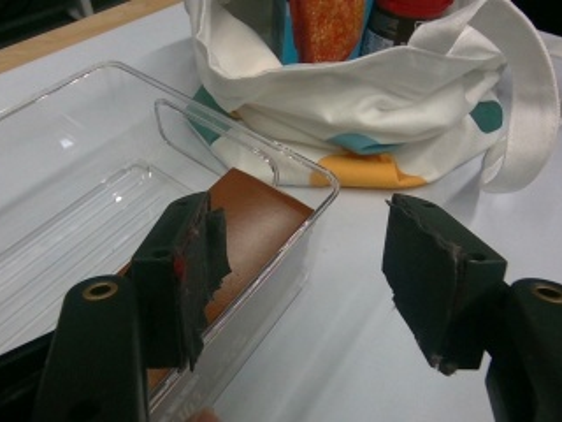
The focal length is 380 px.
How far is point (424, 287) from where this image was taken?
0.08 meters

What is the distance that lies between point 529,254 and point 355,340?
134 millimetres

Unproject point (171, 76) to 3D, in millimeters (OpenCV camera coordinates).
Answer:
(-101, -123, 344)

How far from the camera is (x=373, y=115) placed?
0.24 meters

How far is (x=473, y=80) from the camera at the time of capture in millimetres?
279

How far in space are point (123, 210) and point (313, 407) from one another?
163 mm

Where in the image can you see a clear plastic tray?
[25, 176]

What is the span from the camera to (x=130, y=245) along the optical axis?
8.97 inches

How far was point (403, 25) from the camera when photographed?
0.33 m

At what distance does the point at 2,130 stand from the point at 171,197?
107 mm

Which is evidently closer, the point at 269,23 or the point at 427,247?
the point at 427,247

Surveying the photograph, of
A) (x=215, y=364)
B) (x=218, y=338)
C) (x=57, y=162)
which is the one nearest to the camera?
(x=218, y=338)

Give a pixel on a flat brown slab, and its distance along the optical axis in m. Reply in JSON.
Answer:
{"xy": [253, 215], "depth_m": 0.172}

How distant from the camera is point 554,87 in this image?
0.719 feet

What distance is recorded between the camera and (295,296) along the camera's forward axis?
21.2cm

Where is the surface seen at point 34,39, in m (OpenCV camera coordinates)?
(-0.272, -0.189, 0.406)

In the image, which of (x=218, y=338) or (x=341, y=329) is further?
(x=341, y=329)

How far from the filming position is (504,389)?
2.64 inches

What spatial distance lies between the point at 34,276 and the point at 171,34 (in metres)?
0.29
